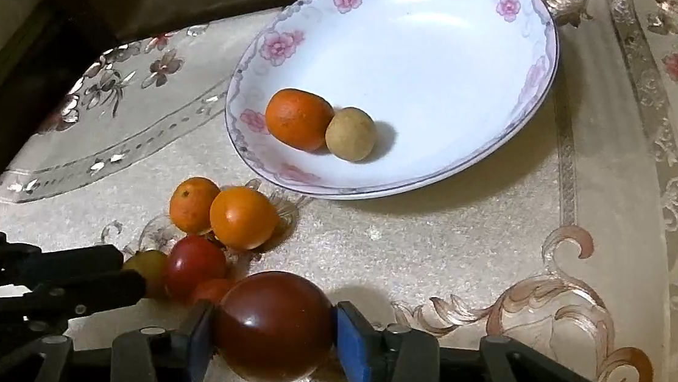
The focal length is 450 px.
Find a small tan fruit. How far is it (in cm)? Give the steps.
Pixel: (350, 133)
Endpoints: (340, 159), (364, 112)
Size in the image = sqrt((364 - 340)^2 + (159 - 112)^2) = 53 px
Real size: about 2.5 cm
Distance = focal length * real size / size in the image = 450 * 2.5 / 53 = 21.2 cm
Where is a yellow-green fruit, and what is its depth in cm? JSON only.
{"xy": [149, 264], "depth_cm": 23.1}
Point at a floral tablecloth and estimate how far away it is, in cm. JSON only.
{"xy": [611, 199], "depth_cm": 15.5}
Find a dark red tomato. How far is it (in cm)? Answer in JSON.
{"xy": [273, 327], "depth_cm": 12.4}
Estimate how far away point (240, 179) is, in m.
0.263
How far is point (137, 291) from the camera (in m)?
0.205
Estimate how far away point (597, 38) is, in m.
0.198
